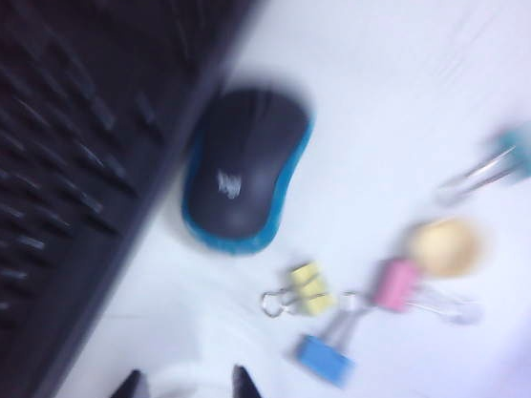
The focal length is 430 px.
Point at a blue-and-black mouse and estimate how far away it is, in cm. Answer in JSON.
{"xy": [254, 132], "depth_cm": 21.8}
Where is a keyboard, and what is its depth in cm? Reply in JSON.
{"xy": [90, 74], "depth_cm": 23.8}
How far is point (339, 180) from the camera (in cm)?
24.3
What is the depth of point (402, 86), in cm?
24.3
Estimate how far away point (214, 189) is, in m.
0.21
